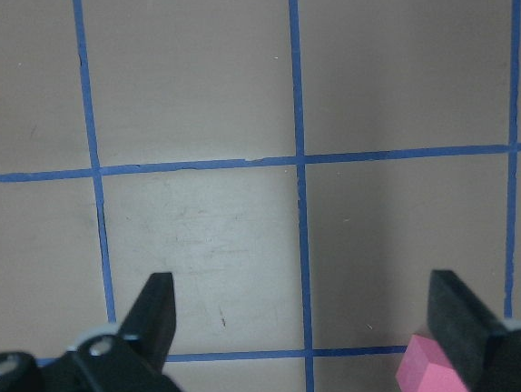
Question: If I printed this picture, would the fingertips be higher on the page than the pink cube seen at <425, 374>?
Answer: Yes.

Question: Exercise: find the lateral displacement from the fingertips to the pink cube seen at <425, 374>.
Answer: Right 14.7 cm.

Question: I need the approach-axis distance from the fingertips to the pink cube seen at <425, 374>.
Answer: 25.3 cm.

